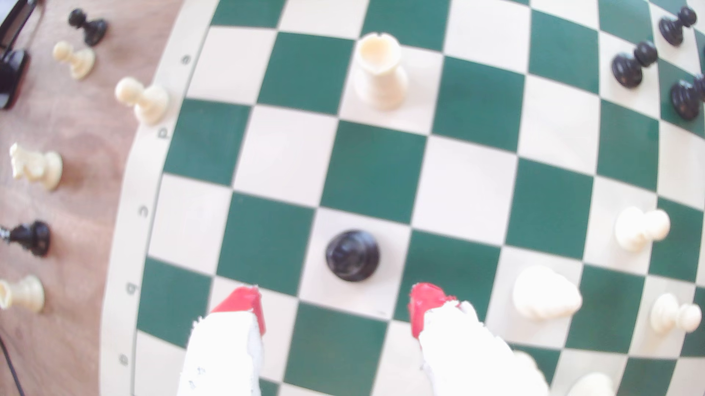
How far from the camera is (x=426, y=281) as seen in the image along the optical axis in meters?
0.170

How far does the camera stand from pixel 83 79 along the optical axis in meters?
0.192

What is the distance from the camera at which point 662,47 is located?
0.574 feet

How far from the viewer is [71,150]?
0.616 feet

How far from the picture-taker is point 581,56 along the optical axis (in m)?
0.177

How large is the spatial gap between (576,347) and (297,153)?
14.1 cm

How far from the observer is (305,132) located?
0.180 m

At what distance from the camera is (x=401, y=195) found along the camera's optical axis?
175 millimetres

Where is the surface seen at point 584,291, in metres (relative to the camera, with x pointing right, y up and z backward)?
(0.088, -0.035, -0.166)

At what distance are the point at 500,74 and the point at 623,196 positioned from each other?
2.99 inches

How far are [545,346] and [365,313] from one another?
7.5 centimetres

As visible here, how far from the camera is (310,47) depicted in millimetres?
184

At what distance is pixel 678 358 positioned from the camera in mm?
157

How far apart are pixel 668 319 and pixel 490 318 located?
0.085 m

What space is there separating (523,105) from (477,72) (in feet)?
0.078

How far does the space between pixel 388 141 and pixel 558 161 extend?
7.1cm

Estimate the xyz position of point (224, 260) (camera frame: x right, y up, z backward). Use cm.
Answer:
(-5.9, -2.2, -17.6)

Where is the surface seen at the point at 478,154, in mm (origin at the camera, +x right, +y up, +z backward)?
(43, 21, -175)
